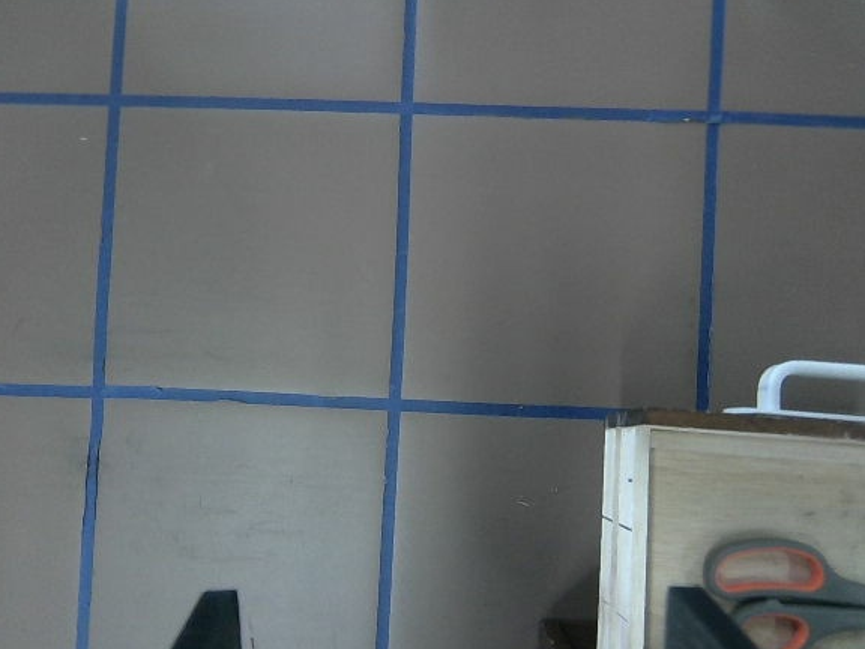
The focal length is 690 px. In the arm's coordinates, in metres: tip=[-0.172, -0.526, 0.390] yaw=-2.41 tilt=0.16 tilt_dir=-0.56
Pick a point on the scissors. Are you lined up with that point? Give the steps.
Scissors: pixel (792, 600)
Spot straight below the gripper: (433, 448)
Error right in the image ≈ 0.210 m
Error up in the image ≈ -0.081 m
Image right, in the arm's axes = (cos(yaw), sin(yaw)) = (cos(-2.41), sin(-2.41)) = (-0.744, -0.668)
Image up, in the arm's axes = (-sin(yaw), cos(yaw)) = (0.668, -0.744)
Move = error right × image right + error up × image up = 0.210 × (-0.744, -0.668) + (-0.081) × (0.668, -0.744) = (-0.210, -0.080) m
Goal = tip + move = (-0.172, -0.526) + (-0.210, -0.080) = (-0.382, -0.606) m
Distance to move = √((-0.210)² + (-0.080)²) = 0.225 m
Lined up (within 0.02 m)? 0.225 ≥ 0.02, so no
